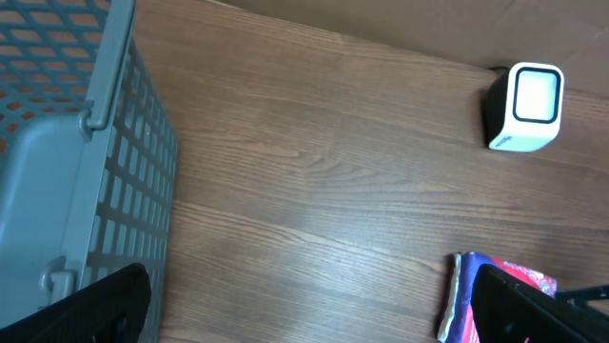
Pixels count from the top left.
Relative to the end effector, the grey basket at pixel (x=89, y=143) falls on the left.
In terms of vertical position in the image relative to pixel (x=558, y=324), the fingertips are further up.
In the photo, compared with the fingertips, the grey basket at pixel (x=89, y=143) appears higher.
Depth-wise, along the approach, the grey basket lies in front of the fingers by 12.5 cm.
